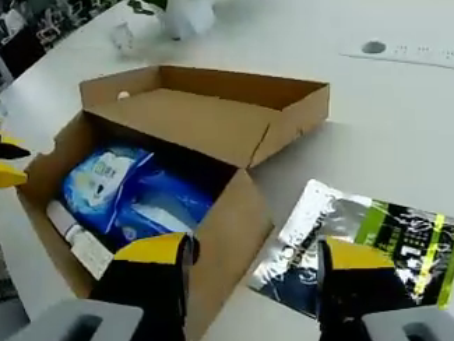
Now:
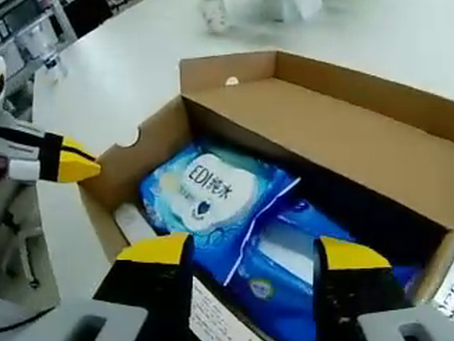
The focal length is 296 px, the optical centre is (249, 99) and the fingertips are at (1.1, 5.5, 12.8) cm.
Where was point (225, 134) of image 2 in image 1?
[115, 134]
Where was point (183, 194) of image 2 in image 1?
[90, 184]
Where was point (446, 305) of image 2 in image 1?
[294, 245]
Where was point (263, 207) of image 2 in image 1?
[128, 176]
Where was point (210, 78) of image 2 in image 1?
[105, 94]
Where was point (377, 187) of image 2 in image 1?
[201, 149]
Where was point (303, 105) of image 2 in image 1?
[173, 104]
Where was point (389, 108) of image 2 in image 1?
[245, 95]
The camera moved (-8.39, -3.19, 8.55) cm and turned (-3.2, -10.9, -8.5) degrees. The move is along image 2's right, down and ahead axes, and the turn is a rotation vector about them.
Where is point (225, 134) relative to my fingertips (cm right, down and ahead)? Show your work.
Match in image 1: (115, 134)
Lens distortion: too large to triangulate
Depth by eye ≈ 28.9 cm
Right of the camera = (x - centre x) * depth / focal length = (225 - 249) * 28.9 / 296 = -2.3 cm
Down from the camera = (y - centre y) * depth / focal length = (134 - 99) * 28.9 / 296 = 3.4 cm
From the fingertips = (right, down, depth) - fingertips = (-2.3, 3.4, 28.9) - (1.1, 5.5, 12.8) = (-3.4, -2.1, 16.1) cm
If I closed now, would that point be between the fingertips? no
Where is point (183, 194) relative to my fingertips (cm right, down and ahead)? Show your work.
Match in image 1: (90, 184)
Lens distortion: too large to triangulate
Depth by eye ≈ 27.6 cm
Right of the camera ≈ -6.5 cm
Down from the camera ≈ 9.4 cm
From the fingertips = (right, down, depth) - fingertips = (-6.5, 9.4, 27.6) - (1.1, 5.5, 12.8) = (-7.6, 3.9, 14.8) cm
If I closed now, would that point be between the fingertips? no
